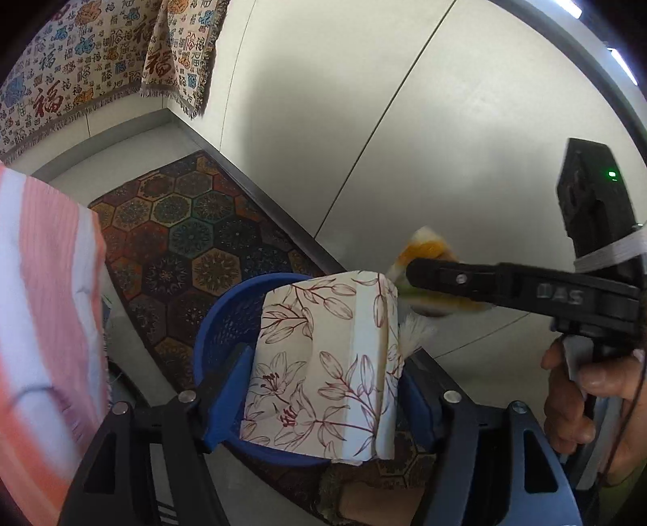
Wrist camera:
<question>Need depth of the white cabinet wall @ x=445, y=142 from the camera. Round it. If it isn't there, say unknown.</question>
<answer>28 centimetres</answer>
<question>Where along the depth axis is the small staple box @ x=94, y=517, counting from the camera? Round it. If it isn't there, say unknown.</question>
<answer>unknown</answer>
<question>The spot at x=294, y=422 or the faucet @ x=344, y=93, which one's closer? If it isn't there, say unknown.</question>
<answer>unknown</answer>
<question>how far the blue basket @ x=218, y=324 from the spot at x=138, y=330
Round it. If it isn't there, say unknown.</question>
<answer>30 centimetres</answer>
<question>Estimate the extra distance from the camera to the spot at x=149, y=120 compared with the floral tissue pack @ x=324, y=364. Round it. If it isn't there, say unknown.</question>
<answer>59 centimetres</answer>
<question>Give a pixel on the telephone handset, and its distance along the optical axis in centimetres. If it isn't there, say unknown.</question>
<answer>unknown</answer>
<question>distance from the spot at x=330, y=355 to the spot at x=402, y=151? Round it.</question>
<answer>35 centimetres</answer>
